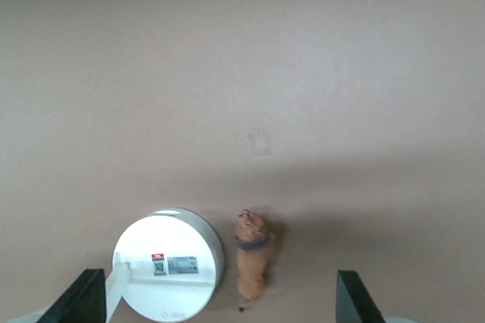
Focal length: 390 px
Measured across, the small brown plush at pixel <256, 240> comes to 0.032 meters.
The distance between the lens and the small brown plush at pixel <256, 240> is 0.368 meters.
